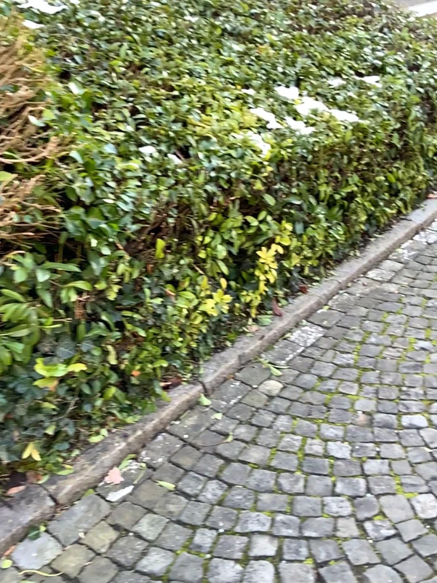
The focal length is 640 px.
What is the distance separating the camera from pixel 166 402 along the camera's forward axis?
2.54m

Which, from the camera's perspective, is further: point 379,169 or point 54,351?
point 379,169

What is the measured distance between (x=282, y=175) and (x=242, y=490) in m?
1.62

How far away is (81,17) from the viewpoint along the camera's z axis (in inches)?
123

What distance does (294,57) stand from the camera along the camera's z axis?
12.7 ft

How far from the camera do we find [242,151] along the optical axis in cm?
286

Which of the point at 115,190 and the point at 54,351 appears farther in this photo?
the point at 115,190

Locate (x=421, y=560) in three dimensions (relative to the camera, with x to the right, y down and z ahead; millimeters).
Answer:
(572, 759, 1836)

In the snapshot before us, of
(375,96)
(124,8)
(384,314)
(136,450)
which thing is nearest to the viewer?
(136,450)

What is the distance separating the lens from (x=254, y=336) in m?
3.01

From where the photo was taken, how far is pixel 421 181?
4399 millimetres

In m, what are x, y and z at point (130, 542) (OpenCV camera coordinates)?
(-0.27, 0.77, 1.96)

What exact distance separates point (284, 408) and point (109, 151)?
1.20 m

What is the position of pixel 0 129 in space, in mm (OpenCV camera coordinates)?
(-719, -532, 2077)

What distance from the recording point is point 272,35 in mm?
3893

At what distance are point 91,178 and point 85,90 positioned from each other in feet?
1.67

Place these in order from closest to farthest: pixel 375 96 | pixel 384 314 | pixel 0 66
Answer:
pixel 0 66
pixel 384 314
pixel 375 96

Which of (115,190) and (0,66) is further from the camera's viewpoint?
(115,190)

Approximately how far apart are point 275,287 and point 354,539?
1.47 meters

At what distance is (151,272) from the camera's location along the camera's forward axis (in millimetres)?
2511

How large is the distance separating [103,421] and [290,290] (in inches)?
52.8

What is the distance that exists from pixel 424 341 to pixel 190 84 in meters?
1.62

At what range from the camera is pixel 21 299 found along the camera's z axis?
81.3 inches
